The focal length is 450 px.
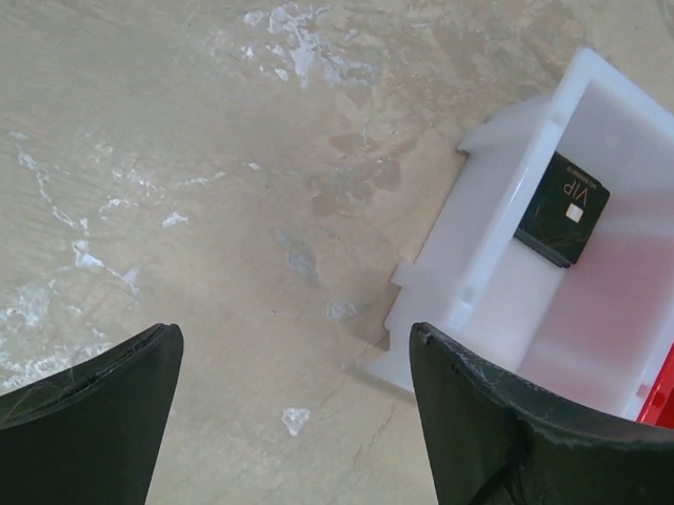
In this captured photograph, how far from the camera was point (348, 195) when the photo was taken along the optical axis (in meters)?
0.263

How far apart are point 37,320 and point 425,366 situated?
0.202 metres

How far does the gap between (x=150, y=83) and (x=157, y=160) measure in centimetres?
3.9

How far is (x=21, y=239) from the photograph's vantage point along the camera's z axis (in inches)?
8.62

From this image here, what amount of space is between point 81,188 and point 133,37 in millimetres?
82

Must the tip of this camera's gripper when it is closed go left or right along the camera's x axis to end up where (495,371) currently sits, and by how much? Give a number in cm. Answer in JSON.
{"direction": "right", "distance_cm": 4.9}

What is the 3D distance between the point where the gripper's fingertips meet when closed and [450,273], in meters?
0.098

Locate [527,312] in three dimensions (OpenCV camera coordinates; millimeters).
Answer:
(124, 40, 301)

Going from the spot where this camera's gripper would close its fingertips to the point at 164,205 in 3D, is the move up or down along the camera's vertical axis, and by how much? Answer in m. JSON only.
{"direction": "up", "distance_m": 0.051}

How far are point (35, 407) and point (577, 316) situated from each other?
294mm

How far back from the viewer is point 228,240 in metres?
0.246

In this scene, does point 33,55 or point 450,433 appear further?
point 33,55

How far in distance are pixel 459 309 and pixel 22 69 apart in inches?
9.36

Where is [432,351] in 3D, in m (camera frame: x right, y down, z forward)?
(0.026, 0.027, 0.123)

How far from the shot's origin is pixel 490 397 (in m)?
0.086

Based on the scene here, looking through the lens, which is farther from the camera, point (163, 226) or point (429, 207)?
point (429, 207)

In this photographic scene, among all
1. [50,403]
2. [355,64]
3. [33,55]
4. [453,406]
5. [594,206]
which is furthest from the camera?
[594,206]

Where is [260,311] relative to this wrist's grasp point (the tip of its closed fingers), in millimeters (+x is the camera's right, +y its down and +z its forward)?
(-29, 7, 106)

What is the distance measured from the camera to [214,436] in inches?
9.91

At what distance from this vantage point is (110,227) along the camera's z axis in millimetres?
230

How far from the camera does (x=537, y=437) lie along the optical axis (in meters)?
0.067

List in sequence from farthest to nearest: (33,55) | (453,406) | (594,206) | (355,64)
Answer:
(594,206) → (355,64) → (33,55) → (453,406)

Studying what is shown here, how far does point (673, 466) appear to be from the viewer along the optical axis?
45 millimetres

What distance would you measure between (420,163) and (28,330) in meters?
0.233

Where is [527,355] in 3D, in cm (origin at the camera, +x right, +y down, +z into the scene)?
(12.5, 6.8, 30.2)

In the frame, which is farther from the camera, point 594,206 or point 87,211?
point 594,206

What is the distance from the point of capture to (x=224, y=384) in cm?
25.1
